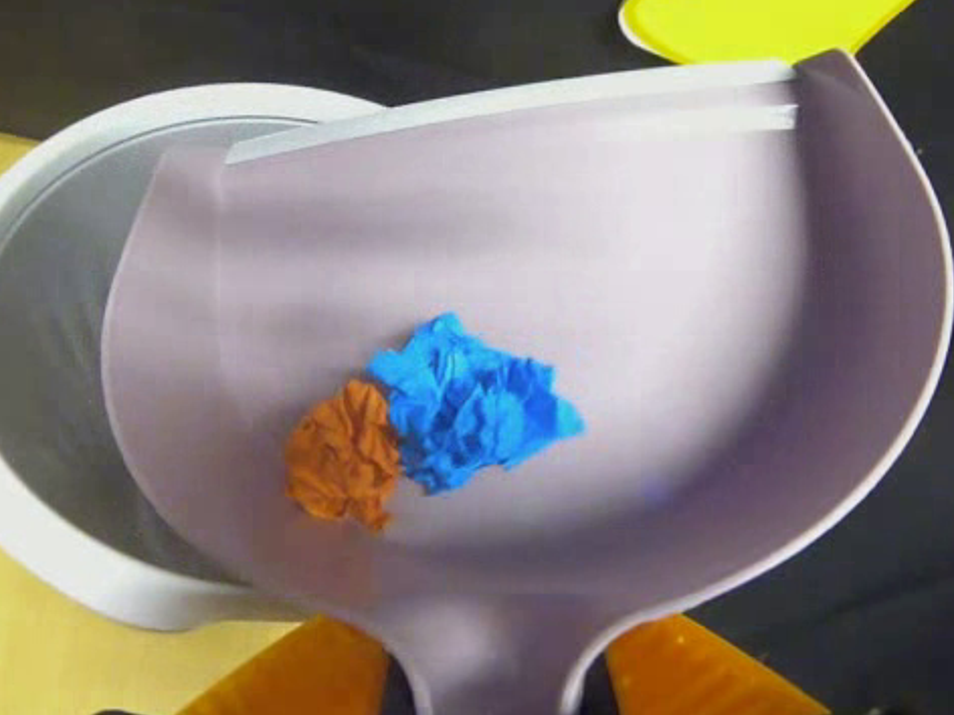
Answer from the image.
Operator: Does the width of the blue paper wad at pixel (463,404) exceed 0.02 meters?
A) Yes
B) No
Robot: A
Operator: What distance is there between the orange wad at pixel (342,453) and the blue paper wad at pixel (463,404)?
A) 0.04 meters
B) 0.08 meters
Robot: A
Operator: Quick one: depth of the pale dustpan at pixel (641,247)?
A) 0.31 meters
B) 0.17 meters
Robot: B
